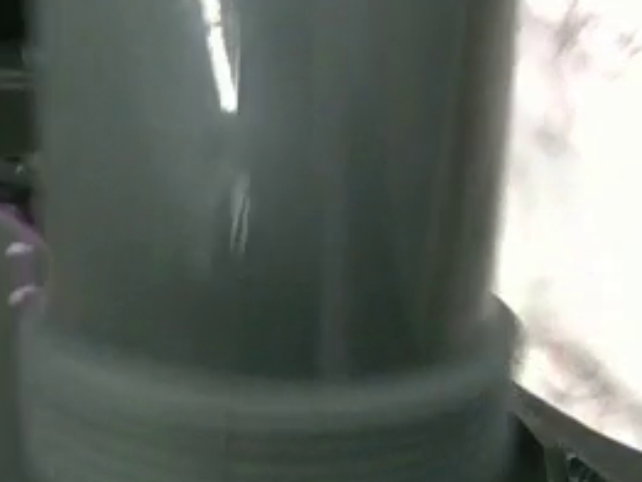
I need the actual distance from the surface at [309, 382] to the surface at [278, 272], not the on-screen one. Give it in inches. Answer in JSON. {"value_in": 0.4}
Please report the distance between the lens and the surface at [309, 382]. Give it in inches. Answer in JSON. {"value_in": 3.6}
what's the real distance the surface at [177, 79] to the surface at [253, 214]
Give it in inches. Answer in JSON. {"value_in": 0.5}
